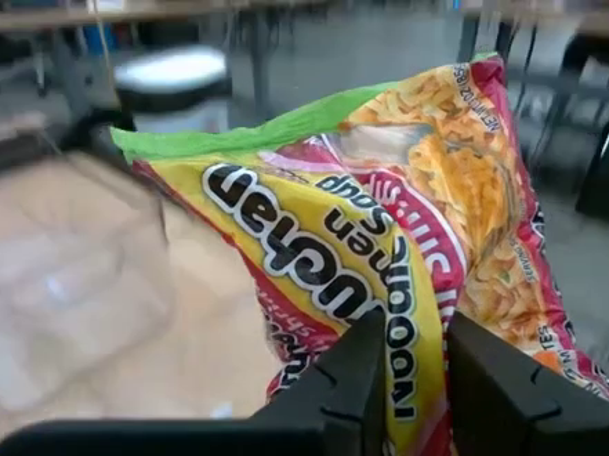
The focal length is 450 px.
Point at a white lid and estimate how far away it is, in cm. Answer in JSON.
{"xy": [178, 69], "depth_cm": 177.9}
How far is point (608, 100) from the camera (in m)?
2.111
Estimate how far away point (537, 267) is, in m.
0.132
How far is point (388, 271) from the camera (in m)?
0.099
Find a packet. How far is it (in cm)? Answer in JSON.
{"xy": [379, 214], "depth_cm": 9.9}
